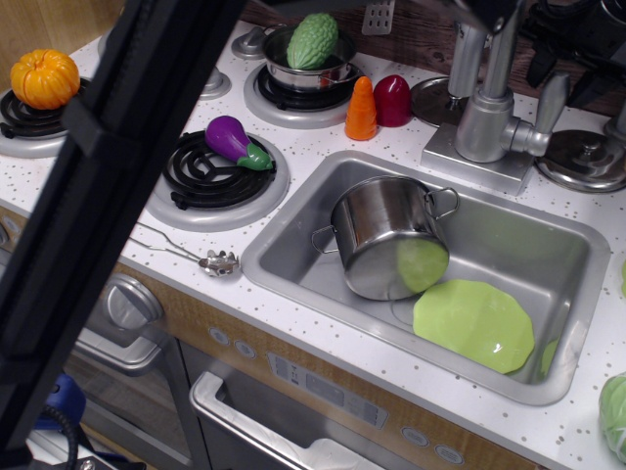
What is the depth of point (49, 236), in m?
0.16
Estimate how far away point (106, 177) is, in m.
0.16
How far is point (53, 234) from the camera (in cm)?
16.1
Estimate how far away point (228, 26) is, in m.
0.15
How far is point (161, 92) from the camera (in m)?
0.15
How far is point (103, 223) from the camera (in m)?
0.16
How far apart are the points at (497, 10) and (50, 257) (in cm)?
13.7
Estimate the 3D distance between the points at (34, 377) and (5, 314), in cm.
2.2
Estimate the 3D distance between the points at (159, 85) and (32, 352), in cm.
8.6
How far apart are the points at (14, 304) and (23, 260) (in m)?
0.01
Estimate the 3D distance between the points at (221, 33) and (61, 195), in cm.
6.1
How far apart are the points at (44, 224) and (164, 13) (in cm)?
6.7
